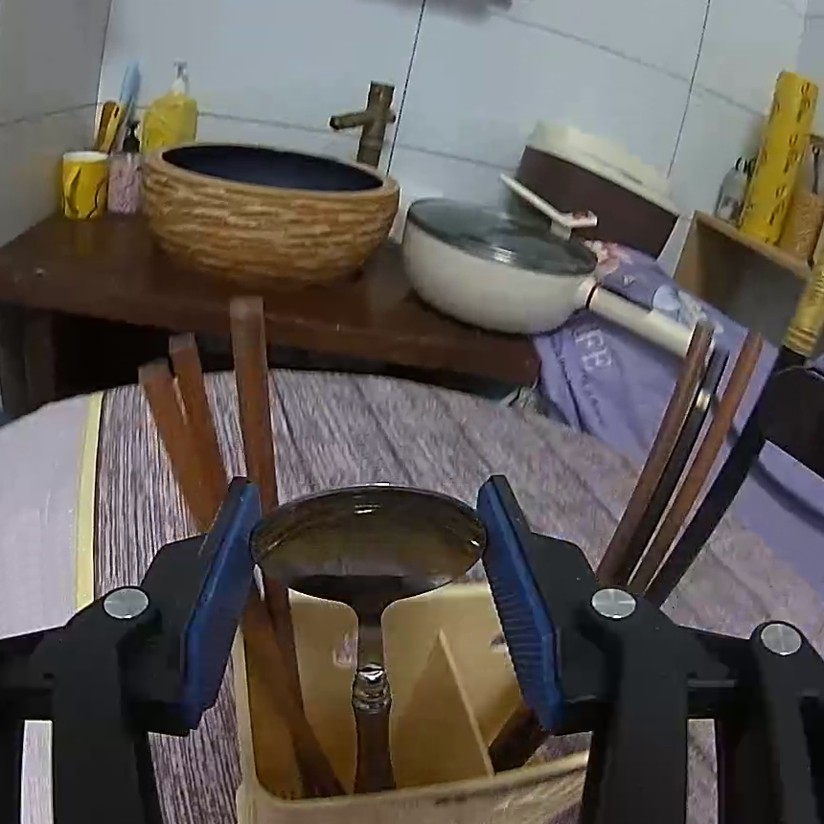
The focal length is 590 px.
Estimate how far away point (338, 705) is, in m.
0.190
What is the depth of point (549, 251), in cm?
76.6
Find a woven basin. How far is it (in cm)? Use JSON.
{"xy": [235, 210], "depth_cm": 69.0}
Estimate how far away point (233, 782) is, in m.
0.221
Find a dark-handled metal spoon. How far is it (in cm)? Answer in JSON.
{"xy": [368, 547], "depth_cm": 12.0}
